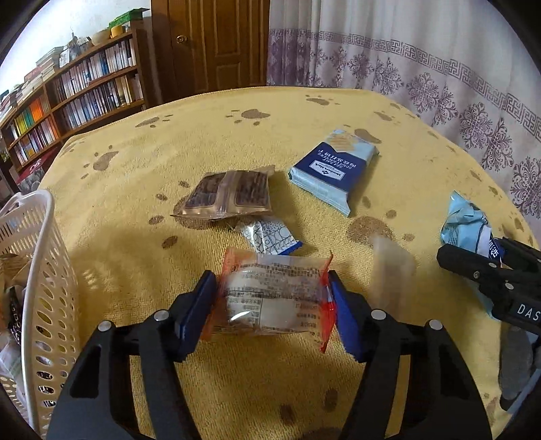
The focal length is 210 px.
[INFO] the spot at pixel (x=247, y=106) camera distance (centimeters): 30.2
[INFO] the spot at pixel (x=108, y=181) depth (from camera) (centimeters): 17.6
[INFO] lens-to-spot at pixel (x=349, y=207) distance (centimeters): 16.7
